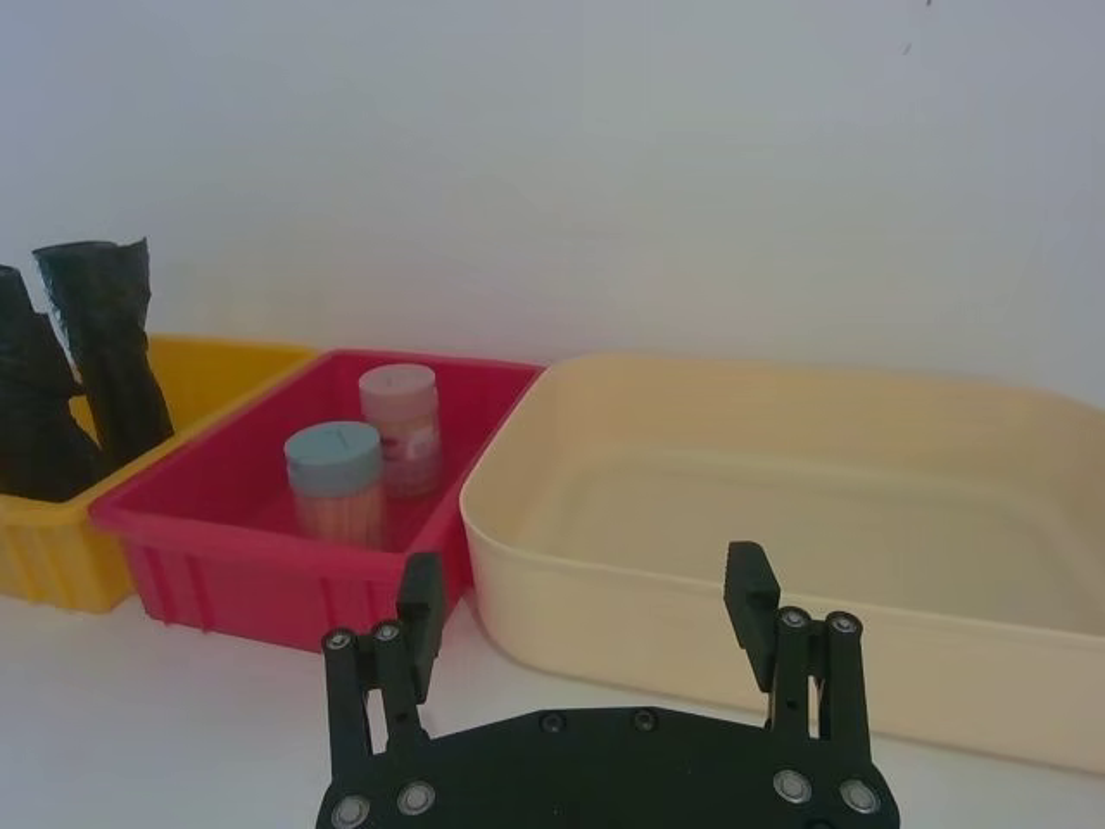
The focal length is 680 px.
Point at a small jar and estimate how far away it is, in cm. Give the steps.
Pixel: (335, 458)
Edge pixels: (292, 488), (380, 482)
Size in pixels = √((380 − 292)² + (488 − 482)²) = 88 px
Actual size ≈ 4.4 cm
Distance from the camera = focal length × actual size ÷ size in pixels = 680 × 4.4 ÷ 88 = 34.0 cm
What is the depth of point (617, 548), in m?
0.42
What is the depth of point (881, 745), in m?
0.29
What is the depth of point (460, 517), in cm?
33.3
